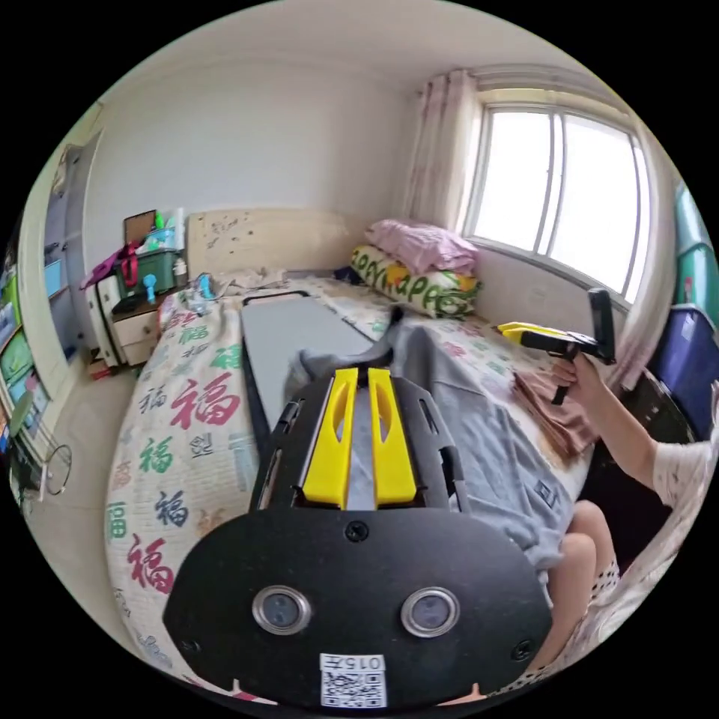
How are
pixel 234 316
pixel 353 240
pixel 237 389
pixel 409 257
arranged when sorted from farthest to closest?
pixel 353 240 → pixel 409 257 → pixel 234 316 → pixel 237 389

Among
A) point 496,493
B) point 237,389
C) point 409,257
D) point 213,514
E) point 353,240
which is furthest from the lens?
point 353,240

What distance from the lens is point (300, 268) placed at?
7.052 feet

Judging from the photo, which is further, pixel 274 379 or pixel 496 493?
pixel 274 379

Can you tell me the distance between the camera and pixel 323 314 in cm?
125.8

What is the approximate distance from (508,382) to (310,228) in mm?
2338

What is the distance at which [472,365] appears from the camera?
1021 millimetres

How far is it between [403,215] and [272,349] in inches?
92.23

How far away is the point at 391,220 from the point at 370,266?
22.41 inches

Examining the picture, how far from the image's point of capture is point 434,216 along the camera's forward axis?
185.5 centimetres

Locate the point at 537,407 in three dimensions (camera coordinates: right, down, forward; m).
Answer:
(0.783, 0.177, 0.734)

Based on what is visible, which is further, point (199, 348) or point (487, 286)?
point (487, 286)

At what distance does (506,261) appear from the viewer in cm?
144.3

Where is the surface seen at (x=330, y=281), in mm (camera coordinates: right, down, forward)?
(-323, -883, 2067)

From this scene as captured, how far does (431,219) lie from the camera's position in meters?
1.890

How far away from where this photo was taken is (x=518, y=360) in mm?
1197

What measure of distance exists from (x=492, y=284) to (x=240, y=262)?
2473 millimetres

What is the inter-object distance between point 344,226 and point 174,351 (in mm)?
2200

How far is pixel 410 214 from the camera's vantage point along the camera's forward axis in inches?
82.09

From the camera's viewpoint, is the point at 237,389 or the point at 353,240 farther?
the point at 353,240

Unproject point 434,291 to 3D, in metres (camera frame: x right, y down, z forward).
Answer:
(0.530, -0.553, 1.434)

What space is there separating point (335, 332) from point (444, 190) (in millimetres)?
1997

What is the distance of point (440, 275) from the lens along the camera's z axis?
1459 millimetres
